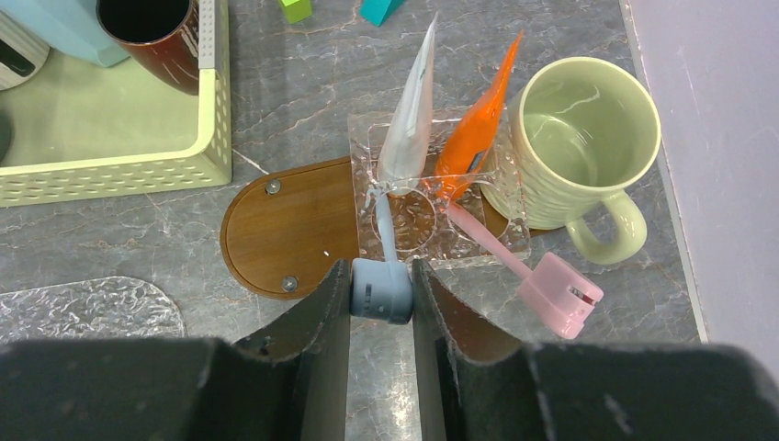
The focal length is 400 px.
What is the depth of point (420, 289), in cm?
11.1
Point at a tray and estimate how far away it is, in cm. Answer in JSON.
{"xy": [118, 137], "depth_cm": 34.3}
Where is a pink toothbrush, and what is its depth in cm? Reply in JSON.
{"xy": [560, 294], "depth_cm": 13.7}
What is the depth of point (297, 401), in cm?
5.5
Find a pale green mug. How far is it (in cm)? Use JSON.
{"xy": [582, 112], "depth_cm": 30.0}
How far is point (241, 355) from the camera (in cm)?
4.1
